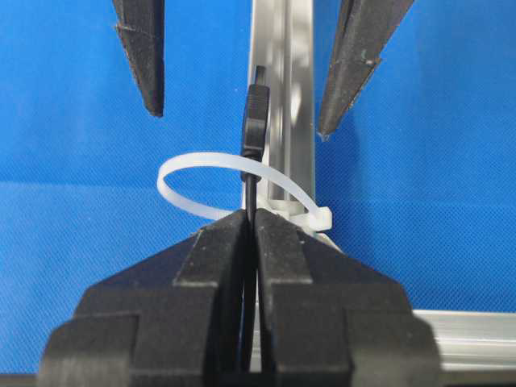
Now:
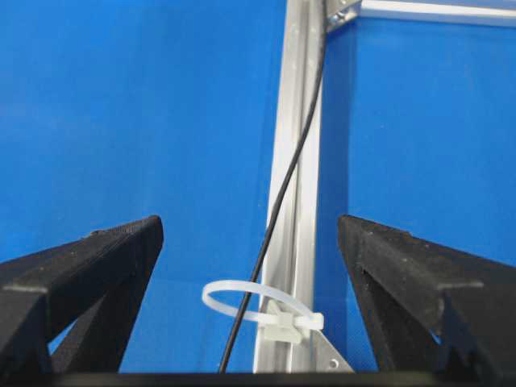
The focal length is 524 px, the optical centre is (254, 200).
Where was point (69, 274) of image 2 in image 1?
on the gripper
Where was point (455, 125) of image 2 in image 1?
out of view
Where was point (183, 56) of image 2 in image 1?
out of view
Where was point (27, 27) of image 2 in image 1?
out of view
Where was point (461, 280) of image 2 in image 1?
on the gripper
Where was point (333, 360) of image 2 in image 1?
hidden
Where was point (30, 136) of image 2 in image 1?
out of view
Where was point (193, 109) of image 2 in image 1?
out of view
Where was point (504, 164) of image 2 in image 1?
out of view
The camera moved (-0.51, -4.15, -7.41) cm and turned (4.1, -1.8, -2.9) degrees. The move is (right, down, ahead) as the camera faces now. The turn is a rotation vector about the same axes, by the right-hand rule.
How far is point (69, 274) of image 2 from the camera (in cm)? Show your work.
In image 1: it moves with the camera, so can't triangulate
Depth by eye ≈ 9.2 cm
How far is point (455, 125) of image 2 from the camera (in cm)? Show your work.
In image 1: out of view, so can't triangulate
Depth by eye ≈ 37.6 cm
